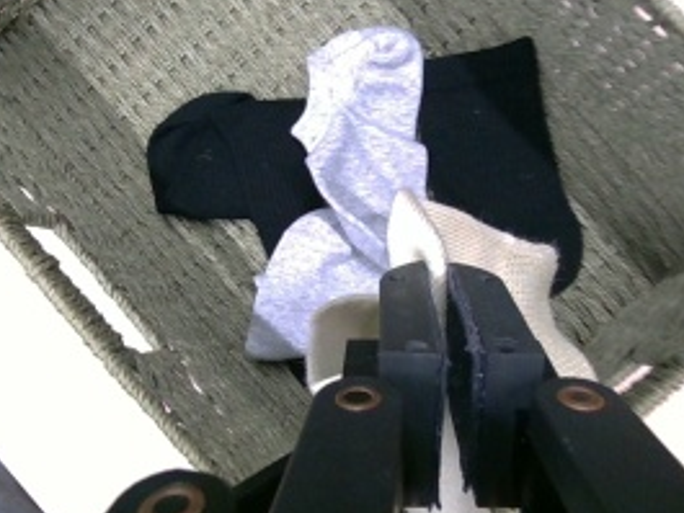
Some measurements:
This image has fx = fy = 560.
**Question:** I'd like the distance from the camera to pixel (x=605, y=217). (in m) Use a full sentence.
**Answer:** The range from the camera to pixel (x=605, y=217) is 0.313 m.

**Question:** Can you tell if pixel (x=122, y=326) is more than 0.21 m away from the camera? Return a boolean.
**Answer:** True

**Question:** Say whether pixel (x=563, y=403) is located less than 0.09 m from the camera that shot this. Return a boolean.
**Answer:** True

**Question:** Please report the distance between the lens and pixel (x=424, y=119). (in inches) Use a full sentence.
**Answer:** Pixel (x=424, y=119) lies at roughly 12.7 in from the camera.

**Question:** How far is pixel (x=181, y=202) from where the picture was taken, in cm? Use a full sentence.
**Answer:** Relative to the camera, pixel (x=181, y=202) sits at a depth of 33.1 cm.

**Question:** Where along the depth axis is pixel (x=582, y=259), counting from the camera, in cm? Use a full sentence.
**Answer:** The estimated depth of pixel (x=582, y=259) from the camera is 31.4 cm.

